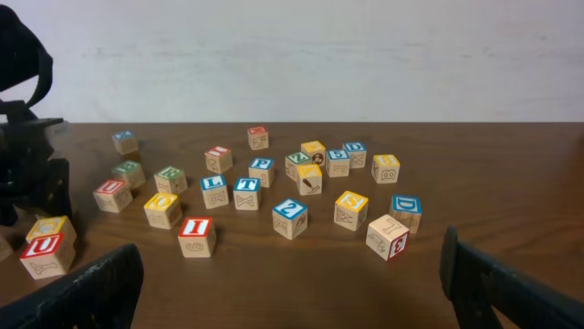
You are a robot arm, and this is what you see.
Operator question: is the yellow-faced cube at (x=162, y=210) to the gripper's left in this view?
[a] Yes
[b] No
a
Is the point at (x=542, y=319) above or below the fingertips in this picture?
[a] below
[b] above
a
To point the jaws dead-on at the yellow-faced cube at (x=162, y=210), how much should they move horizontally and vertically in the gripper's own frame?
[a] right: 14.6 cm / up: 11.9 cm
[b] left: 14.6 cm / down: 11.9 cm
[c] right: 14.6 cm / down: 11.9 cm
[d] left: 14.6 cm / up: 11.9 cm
b
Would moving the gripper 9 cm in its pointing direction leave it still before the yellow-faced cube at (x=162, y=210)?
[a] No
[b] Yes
b
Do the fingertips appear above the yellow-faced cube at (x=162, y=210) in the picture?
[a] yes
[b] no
b
